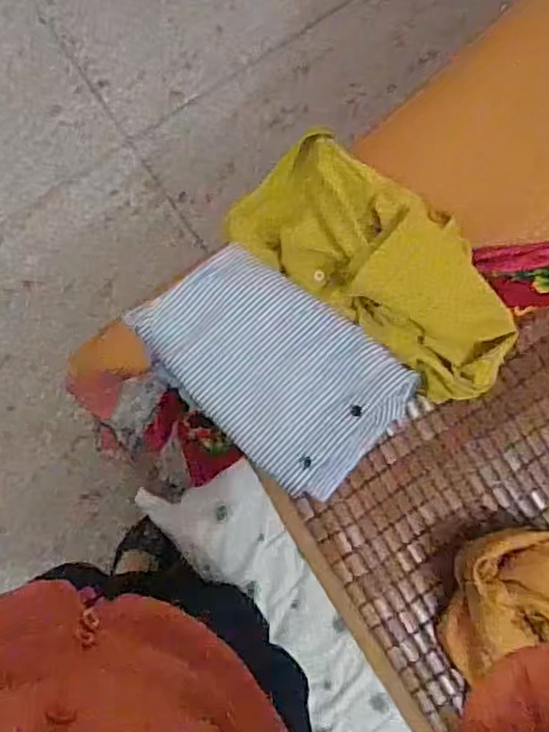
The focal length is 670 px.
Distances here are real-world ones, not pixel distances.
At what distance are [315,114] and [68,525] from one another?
87.7cm

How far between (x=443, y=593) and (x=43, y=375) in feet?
2.53

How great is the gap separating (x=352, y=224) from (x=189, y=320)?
0.21 meters

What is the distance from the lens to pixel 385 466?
2.584ft

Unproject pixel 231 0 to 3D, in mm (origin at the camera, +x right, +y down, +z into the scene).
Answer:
(-82, -691, 1280)

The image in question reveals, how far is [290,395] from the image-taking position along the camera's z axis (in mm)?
718

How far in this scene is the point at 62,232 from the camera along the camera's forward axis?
1214 mm

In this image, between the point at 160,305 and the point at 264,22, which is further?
the point at 264,22

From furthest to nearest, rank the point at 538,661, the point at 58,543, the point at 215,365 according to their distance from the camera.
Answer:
the point at 58,543 > the point at 215,365 > the point at 538,661

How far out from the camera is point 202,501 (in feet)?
2.51

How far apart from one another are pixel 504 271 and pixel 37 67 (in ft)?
3.23

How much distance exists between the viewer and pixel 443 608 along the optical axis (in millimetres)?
762

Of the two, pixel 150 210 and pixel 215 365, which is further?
pixel 150 210

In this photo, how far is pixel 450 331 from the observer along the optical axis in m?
0.70

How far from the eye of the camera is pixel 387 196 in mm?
722

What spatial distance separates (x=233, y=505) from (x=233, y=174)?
2.293 feet

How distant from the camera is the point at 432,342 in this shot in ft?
2.33

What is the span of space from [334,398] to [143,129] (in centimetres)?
78.8

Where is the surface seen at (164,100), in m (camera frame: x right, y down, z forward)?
(-0.205, -0.494, 1.259)

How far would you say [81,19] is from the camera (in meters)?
1.24

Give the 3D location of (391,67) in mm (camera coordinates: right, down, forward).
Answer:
(223, -571, 1291)

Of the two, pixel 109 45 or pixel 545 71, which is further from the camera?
pixel 109 45

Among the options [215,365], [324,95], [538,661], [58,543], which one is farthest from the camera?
[324,95]
